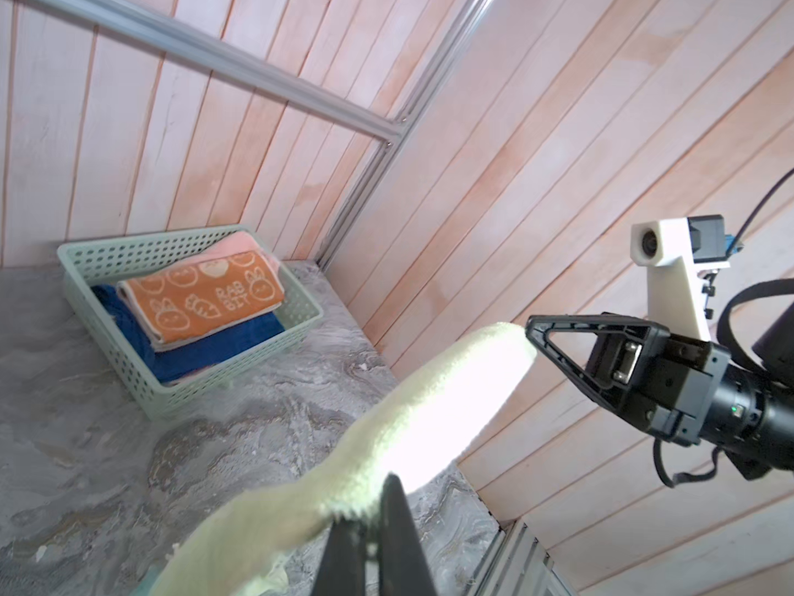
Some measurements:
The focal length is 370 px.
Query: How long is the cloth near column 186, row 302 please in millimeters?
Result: About 245 mm
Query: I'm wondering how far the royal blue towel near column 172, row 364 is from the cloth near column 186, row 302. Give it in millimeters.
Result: About 107 mm
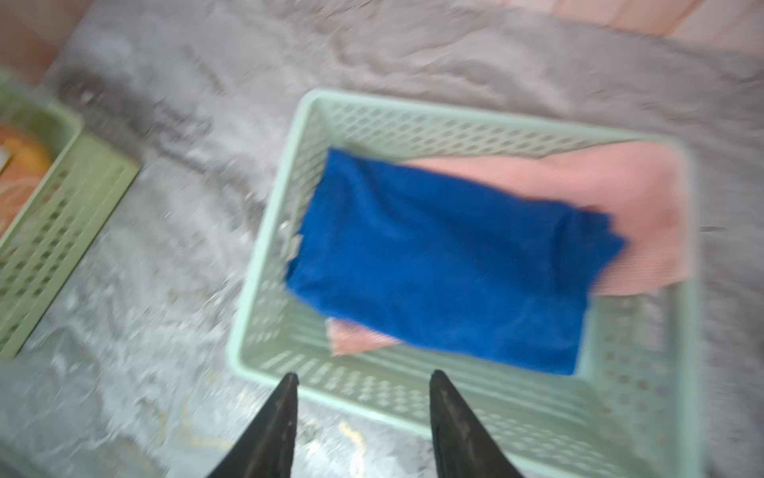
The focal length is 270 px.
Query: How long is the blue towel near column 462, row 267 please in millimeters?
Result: About 269 mm
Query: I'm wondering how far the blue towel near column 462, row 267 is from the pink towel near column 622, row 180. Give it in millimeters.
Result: About 148 mm
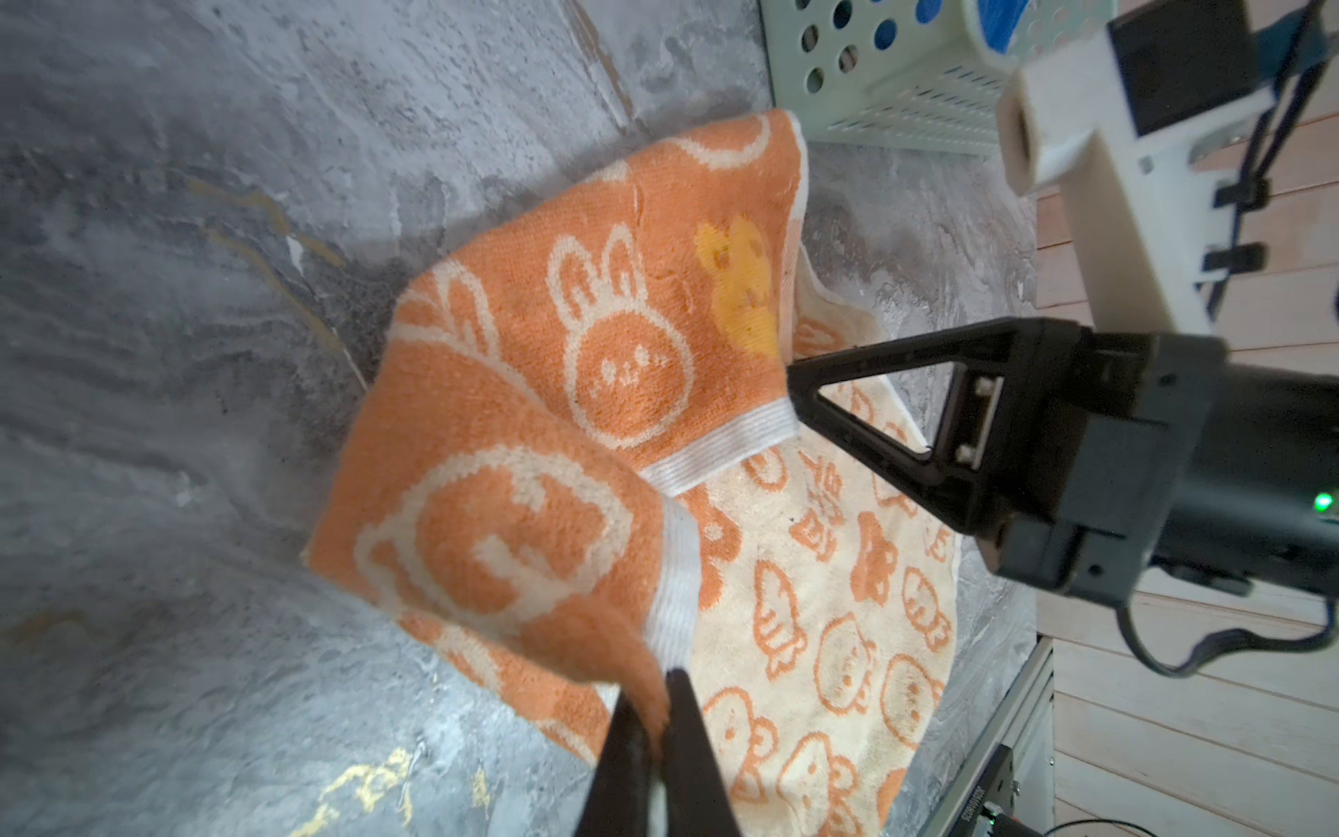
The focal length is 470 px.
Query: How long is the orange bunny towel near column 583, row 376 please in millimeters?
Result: About 177 mm
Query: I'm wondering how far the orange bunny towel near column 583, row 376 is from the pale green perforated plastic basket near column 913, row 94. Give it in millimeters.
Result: About 175 mm
